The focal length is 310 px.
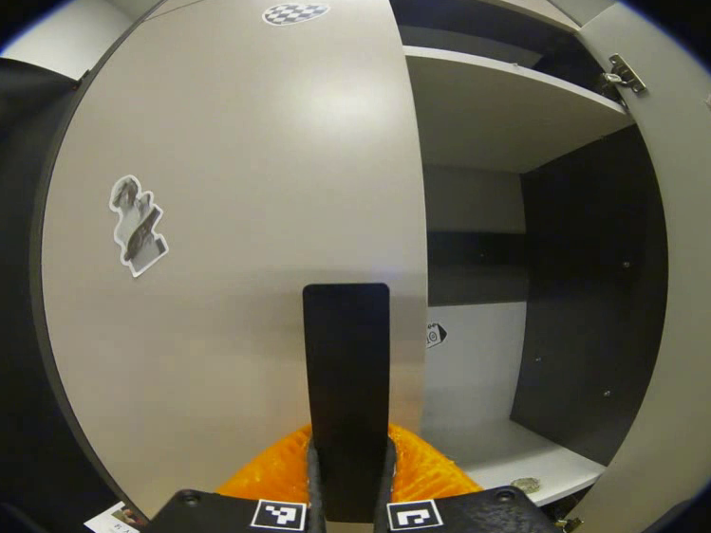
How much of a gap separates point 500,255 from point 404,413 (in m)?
0.378

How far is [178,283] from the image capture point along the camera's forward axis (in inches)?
5.39

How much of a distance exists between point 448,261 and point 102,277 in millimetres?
423

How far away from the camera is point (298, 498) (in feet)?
0.219

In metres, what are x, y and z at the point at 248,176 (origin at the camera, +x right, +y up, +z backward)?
(-0.054, 0.053, -0.143)

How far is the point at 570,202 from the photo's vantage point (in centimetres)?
31.2

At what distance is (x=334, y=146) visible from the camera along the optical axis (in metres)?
0.147

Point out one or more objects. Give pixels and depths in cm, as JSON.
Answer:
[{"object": "door handle", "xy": [347, 393], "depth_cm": 10.6}]

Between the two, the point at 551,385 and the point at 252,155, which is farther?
the point at 551,385

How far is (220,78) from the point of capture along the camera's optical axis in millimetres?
143

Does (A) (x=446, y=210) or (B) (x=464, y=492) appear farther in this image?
(A) (x=446, y=210)

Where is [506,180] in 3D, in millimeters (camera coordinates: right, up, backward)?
(247, 165, -440)

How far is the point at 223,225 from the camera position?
14.1 cm

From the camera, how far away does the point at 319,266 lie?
145 mm

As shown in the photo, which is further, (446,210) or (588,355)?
(446,210)

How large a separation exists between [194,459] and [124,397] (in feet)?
0.202

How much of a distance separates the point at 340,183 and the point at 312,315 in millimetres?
78

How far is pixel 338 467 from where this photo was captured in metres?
0.101
